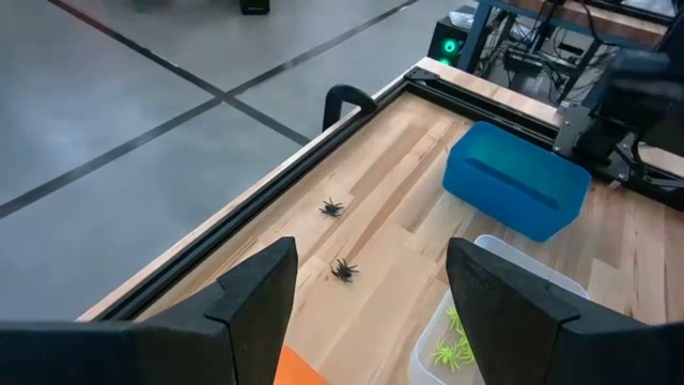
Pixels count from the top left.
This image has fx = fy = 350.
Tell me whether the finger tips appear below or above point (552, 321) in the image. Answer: above
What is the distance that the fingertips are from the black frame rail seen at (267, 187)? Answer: 15.6 inches
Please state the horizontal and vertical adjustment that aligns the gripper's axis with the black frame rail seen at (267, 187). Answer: left by 4.7 inches; down by 4.0 inches
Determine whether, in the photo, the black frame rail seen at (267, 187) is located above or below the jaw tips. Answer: above
